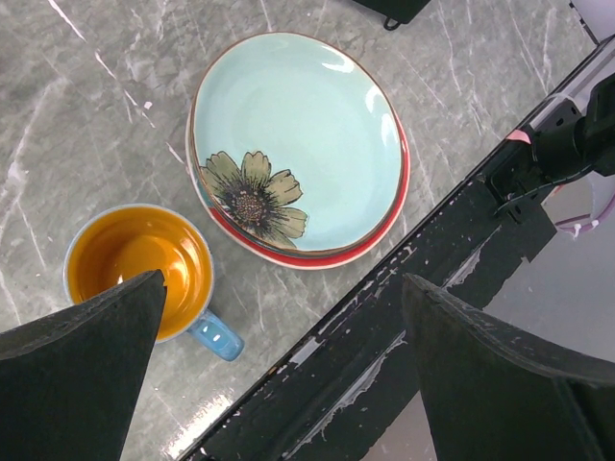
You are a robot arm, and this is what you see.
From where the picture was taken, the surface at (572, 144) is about 46 cm away.
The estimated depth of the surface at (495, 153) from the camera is 51 cm.
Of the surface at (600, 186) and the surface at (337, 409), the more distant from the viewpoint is the surface at (600, 186).
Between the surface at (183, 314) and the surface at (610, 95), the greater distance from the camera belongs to the surface at (610, 95).
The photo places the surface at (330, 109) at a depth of 39 cm.
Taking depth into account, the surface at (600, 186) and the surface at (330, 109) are 42 cm apart.
